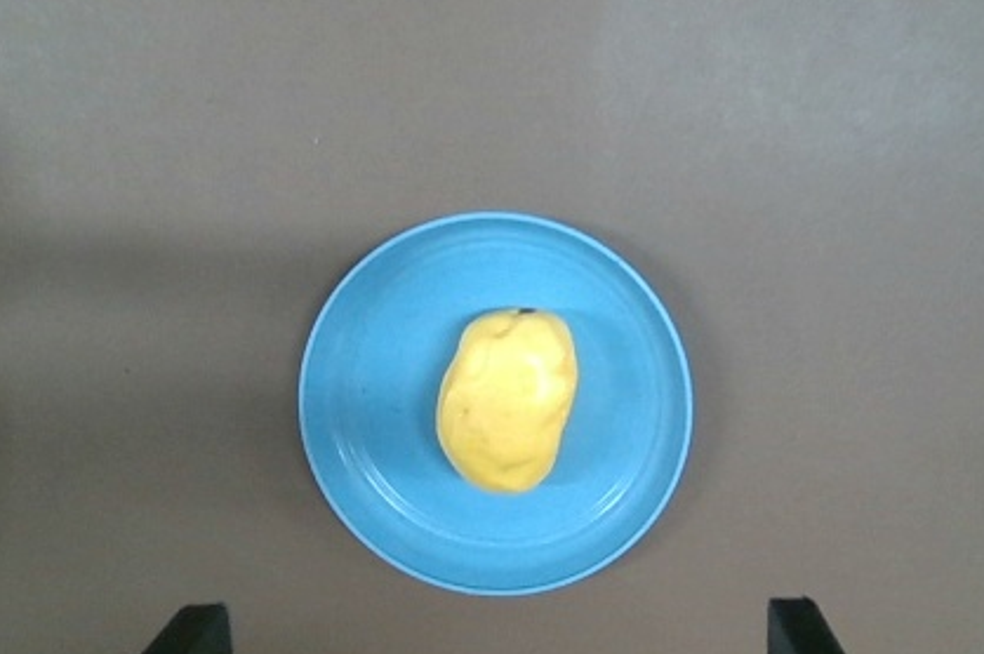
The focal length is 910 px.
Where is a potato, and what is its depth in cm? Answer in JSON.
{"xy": [512, 398], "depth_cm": 42.4}
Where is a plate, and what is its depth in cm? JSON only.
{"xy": [368, 426], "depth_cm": 47.5}
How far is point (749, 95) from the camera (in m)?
0.447
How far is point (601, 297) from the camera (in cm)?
45.3
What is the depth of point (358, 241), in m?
0.467
